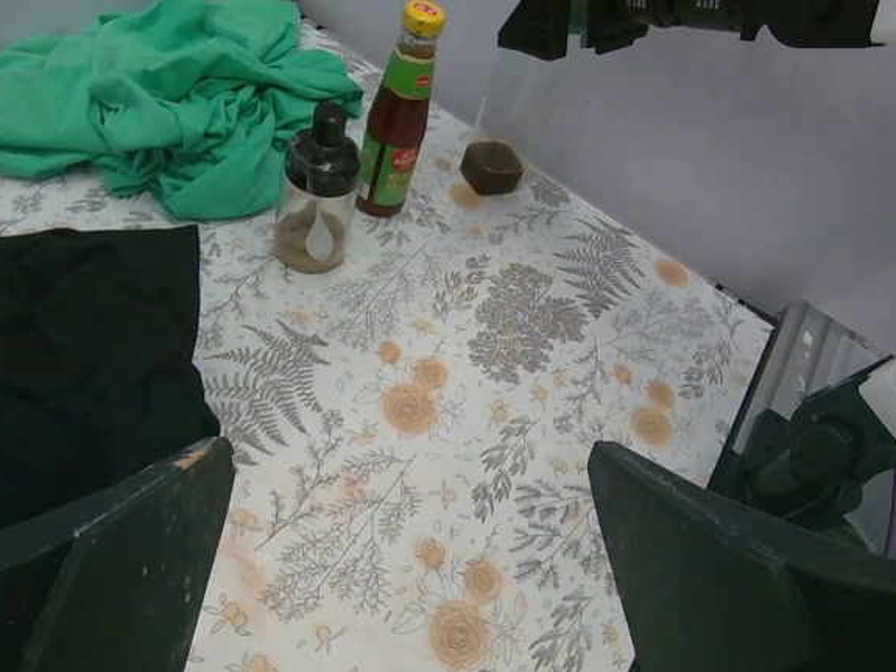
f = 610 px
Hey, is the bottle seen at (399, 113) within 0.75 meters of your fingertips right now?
Yes

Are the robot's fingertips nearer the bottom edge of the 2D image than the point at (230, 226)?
Yes

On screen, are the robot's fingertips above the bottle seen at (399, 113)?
No

